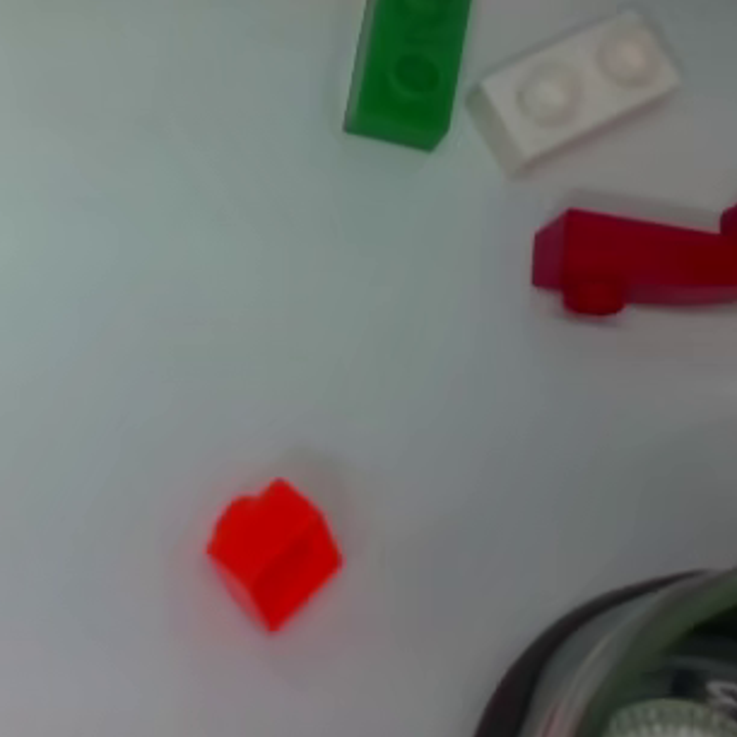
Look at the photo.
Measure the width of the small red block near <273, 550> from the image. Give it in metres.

About 0.019m

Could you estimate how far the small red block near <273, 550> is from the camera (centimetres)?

About 21.8cm

